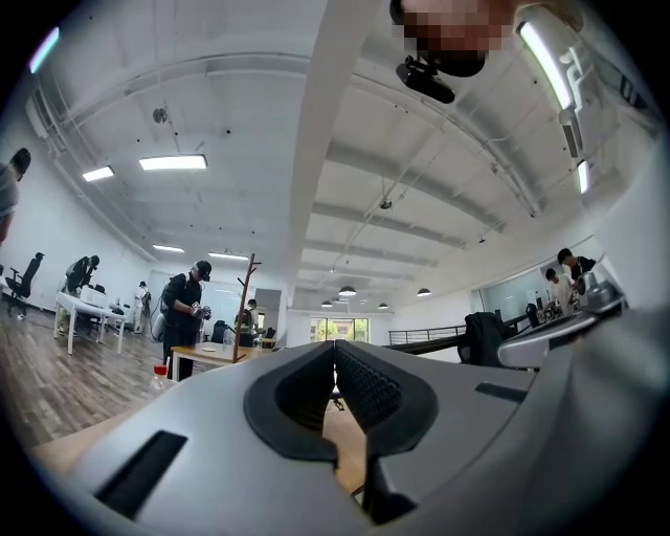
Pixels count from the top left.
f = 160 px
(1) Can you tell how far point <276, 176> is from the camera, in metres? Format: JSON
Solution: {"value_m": 2.86}
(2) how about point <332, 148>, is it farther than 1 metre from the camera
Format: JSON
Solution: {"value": true}
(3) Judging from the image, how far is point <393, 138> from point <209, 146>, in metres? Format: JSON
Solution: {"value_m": 3.18}
